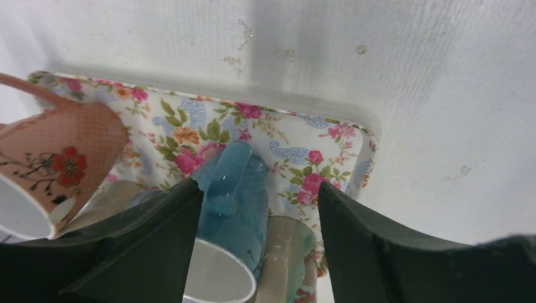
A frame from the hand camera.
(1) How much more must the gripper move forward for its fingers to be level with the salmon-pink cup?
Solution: 43 mm
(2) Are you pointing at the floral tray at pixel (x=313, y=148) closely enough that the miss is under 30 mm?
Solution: no
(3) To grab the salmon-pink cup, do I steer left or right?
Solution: left
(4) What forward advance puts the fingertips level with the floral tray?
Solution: 65 mm
